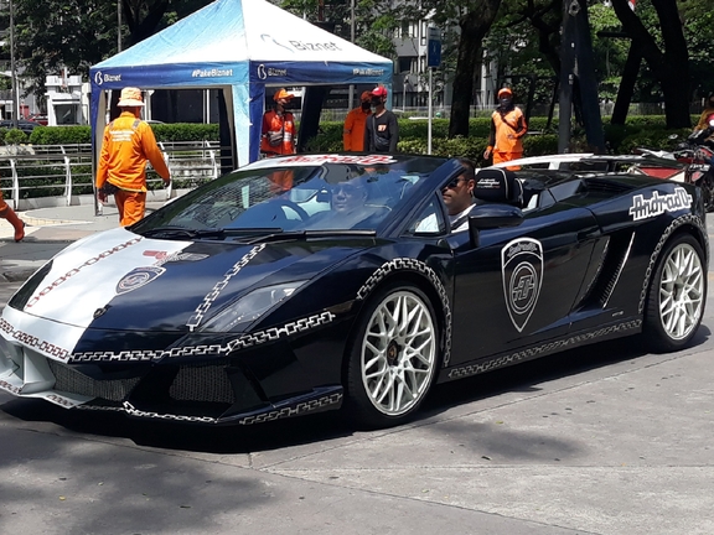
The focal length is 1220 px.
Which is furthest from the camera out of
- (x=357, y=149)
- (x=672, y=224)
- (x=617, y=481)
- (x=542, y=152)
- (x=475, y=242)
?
(x=542, y=152)

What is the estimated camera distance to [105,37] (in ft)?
207

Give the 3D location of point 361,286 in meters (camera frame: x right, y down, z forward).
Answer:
(0.02, 0.09, 5.51)

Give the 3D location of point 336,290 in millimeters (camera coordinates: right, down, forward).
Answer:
(-91, 102, 5413)

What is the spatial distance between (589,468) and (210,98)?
57720 millimetres

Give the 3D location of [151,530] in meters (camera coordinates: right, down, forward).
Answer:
(-0.72, 0.93, 4.28)

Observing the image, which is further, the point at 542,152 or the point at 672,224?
the point at 542,152

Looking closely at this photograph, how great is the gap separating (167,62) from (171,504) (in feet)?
42.2

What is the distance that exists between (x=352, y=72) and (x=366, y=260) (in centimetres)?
1206

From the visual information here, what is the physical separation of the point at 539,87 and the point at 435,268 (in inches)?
2324

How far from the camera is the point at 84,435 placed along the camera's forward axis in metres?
5.63

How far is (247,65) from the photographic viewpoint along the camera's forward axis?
15.8 m

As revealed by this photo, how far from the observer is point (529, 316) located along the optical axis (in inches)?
258

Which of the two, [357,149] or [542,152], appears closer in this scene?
[357,149]

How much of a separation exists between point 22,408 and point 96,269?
93 centimetres

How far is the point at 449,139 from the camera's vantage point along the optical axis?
25.3m

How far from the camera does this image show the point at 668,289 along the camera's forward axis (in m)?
7.59

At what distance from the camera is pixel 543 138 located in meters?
25.6

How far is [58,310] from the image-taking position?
560 cm

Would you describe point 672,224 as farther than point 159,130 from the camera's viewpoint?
No

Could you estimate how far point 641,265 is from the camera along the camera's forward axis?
7.30 metres

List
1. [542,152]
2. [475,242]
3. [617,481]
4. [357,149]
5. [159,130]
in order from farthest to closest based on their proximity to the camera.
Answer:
[159,130]
[542,152]
[357,149]
[475,242]
[617,481]

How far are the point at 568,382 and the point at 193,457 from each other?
2571 millimetres
